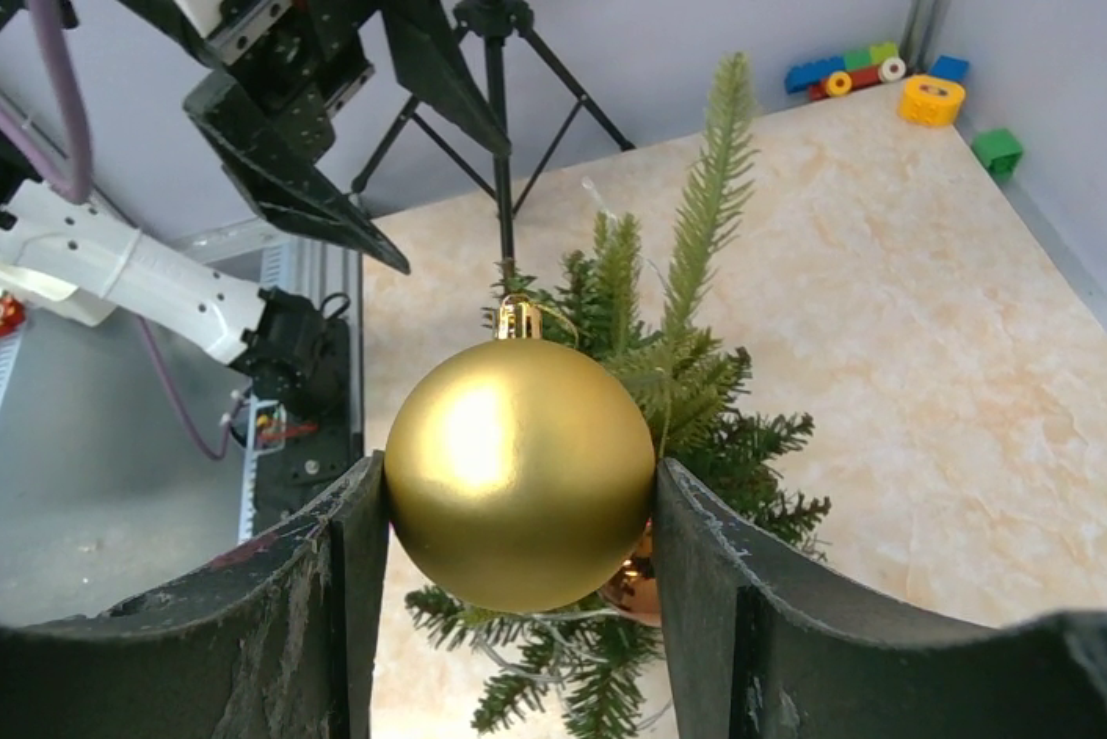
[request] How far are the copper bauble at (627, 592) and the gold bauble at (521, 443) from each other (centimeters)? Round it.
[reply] My estimate is 12 cm.
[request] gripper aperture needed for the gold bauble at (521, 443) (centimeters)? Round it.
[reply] Best guess: 5 cm.
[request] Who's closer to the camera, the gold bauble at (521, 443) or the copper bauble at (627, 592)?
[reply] the gold bauble
